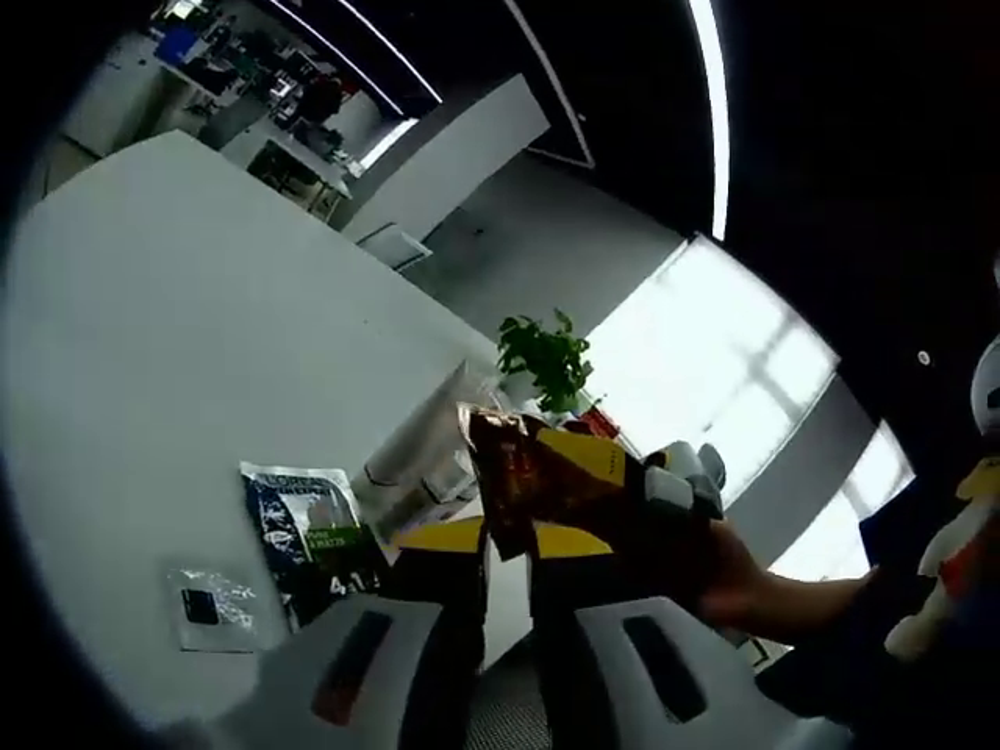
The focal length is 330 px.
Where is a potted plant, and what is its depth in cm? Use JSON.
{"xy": [550, 355], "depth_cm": 108.0}
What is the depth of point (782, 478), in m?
1.728
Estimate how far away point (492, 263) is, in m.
3.242
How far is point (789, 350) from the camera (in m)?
1.944
